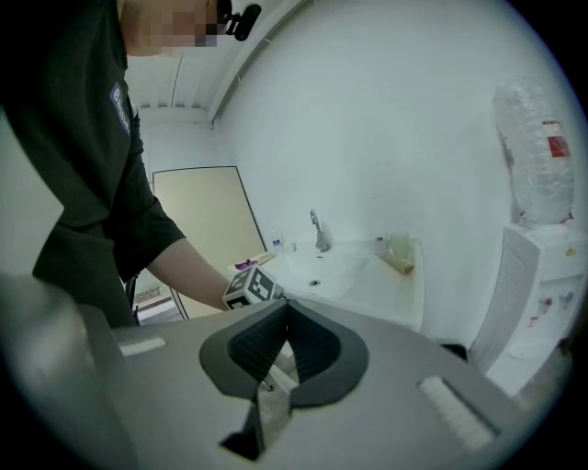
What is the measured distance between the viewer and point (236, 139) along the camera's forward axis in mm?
1361

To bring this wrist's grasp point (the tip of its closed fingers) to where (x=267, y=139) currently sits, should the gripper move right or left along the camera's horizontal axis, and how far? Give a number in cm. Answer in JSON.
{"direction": "left", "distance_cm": 21.0}

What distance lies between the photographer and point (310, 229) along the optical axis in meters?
0.982

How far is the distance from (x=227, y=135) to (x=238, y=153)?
0.440 metres

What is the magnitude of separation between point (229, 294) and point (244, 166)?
148.0 centimetres

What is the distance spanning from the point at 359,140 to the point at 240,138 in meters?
1.289

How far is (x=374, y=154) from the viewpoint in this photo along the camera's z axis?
574 millimetres

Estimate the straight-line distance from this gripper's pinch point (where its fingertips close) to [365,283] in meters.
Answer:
0.438

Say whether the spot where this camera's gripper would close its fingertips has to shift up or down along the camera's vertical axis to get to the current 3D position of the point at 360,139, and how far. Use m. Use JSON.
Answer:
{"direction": "up", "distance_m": 0.527}

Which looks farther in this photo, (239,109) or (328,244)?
(239,109)

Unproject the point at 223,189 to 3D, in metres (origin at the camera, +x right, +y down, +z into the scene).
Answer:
(-0.735, -0.440, 1.337)

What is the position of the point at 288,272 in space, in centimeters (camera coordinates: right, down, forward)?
(-3.7, 27.1, 89.6)

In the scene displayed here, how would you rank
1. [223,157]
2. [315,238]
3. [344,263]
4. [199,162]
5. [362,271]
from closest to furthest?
[362,271]
[344,263]
[315,238]
[199,162]
[223,157]

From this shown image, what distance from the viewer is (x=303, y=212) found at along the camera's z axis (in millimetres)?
983

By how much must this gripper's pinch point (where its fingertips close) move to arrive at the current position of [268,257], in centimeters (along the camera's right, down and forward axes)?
(-18.3, 14.7, 92.8)

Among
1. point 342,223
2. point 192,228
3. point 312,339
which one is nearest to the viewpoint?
point 312,339

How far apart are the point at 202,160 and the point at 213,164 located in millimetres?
157

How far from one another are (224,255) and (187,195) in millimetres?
684

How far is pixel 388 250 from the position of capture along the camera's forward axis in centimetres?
56.3

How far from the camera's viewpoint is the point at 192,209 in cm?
112.2

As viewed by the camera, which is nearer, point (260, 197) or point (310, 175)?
point (310, 175)

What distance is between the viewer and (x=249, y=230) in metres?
1.450

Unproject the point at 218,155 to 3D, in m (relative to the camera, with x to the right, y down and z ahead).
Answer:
(-1.035, -1.041, 1.628)

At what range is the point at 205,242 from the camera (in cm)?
115.5

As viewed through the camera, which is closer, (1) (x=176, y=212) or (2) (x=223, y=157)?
(1) (x=176, y=212)

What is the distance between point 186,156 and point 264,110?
1.156 m

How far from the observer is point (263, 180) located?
3.989 ft
